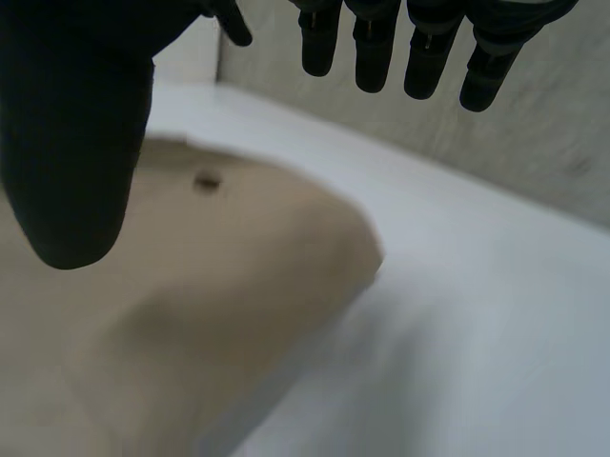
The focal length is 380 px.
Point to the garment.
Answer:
(191, 305)

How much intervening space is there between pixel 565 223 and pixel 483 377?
15.88 inches

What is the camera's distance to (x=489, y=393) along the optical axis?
0.223m

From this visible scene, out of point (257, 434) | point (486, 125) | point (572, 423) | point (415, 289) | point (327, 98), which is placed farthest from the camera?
point (327, 98)

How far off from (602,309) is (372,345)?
24.3 cm

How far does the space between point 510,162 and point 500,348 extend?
1.376 ft

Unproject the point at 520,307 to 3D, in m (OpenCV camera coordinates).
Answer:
(0.181, 0.068, 0.308)

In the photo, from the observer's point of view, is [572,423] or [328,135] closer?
[572,423]

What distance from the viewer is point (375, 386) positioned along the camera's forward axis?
0.214 metres

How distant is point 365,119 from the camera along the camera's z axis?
0.722 m

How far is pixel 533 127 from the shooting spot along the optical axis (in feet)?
1.815

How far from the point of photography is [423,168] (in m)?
0.625

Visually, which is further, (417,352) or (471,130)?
(471,130)

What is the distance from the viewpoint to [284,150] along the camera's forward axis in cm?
54.7

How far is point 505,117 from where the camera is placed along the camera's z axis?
0.573 m

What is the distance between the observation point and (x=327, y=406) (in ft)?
0.650

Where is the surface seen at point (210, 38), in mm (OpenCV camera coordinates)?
(-215, -439, 876)

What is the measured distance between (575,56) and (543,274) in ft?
1.092
